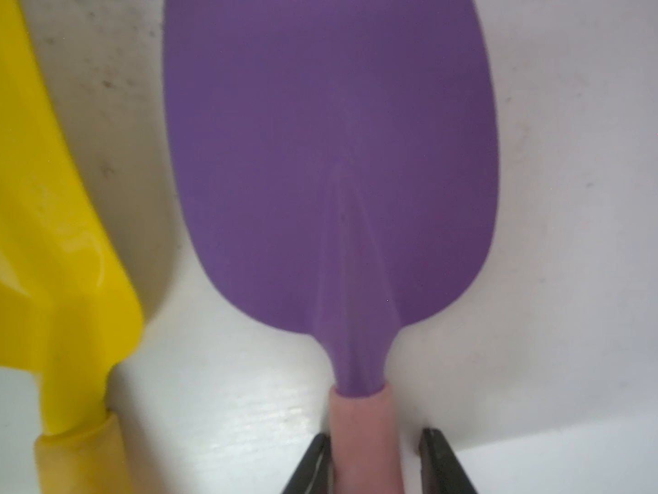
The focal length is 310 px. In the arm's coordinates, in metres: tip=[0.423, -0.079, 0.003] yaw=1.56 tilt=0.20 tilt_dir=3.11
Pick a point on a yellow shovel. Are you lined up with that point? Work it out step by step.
Yellow shovel: at (36, 307)
Going straight down, the gripper lands at: (371, 448)
Error right in the picture ≈ -0.087 m
Error up in the picture ≈ 0.044 m
Picture right, in the arm's axes = (cos(yaw), sin(yaw)) = (cos(1.56), sin(1.56)) = (0.011, 1.000)
Picture up, in the arm's axes = (-sin(yaw), cos(yaw)) = (-1.000, 0.011)
Move = error right × picture right + error up × picture up = -0.087 × (0.011, 1.000) + 0.044 × (-1.000, 0.011) = (-0.045, -0.087) m
New position = tip + move = (0.423, -0.079) + (-0.045, -0.087) = (0.378, -0.166) m
Distance to move = √((-0.045)² + (-0.087)²) = 0.098 m
Lined up (within 0.02 m)? 0.098 ≥ 0.02, so no
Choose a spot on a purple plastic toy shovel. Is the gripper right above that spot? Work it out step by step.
Purple plastic toy shovel: at (331, 101)
Going straight down, the gripper lands at: (371, 448)
Error right in the picture ≈ -0.010 m
Error up in the picture ≈ 0.091 m
Picture right, in the arm's axes = (cos(yaw), sin(yaw)) = (cos(1.56), sin(1.56)) = (0.011, 1.000)
Picture up, in the arm's axes = (-sin(yaw), cos(yaw)) = (-1.000, 0.011)
Move = error right × picture right + error up × picture up = -0.010 × (0.011, 1.000) + 0.091 × (-1.000, 0.011) = (-0.091, -0.009) m
New position = tip + move = (0.423, -0.079) + (-0.091, -0.009) = (0.332, -0.088) m
Distance to move = √((-0.091)² + (-0.009)²) = 0.091 m
Lined up (within 0.02 m)? 0.091 ≥ 0.02, so no
